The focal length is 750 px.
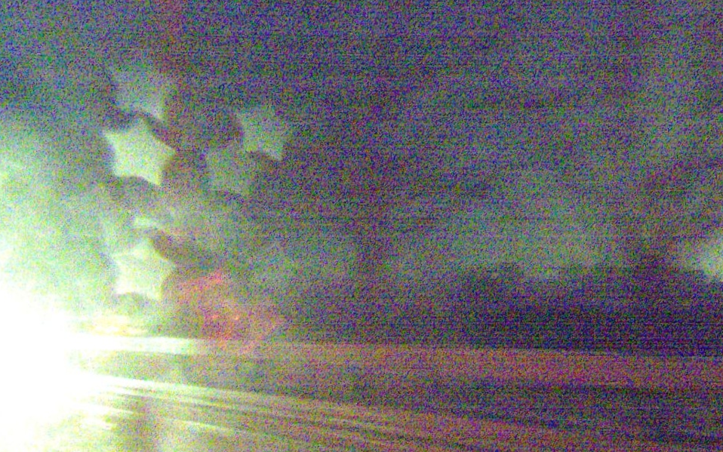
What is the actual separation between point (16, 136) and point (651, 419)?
18.9 m

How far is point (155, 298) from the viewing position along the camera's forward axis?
10.7 metres

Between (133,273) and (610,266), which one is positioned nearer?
(610,266)

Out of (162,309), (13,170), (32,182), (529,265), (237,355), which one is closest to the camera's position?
(237,355)

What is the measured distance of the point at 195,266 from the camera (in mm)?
10801

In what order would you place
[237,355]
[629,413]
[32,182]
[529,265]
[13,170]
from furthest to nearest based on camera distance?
[32,182] → [13,170] → [529,265] → [629,413] → [237,355]

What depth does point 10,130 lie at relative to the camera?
72.8ft

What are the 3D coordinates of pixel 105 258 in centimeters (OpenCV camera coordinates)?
(-754, 103, 2423)

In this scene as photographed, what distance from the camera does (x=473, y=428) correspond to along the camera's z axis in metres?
21.1

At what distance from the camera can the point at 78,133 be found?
76.3ft

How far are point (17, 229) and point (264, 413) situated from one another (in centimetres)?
946

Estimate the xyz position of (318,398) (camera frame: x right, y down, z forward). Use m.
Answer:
(-1.43, 5.78, 26.01)

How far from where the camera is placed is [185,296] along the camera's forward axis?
10615 millimetres

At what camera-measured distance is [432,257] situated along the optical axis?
220 centimetres

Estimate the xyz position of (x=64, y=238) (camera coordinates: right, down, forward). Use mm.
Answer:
(-8190, 413, 22973)

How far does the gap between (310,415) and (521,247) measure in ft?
48.7

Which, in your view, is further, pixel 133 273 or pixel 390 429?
pixel 390 429

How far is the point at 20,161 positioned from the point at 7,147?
468mm

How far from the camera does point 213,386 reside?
24.9 feet

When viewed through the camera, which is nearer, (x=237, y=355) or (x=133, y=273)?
(x=237, y=355)

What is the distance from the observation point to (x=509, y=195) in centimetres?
1333

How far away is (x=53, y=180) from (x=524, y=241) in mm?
18065

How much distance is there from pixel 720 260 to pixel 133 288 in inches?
314
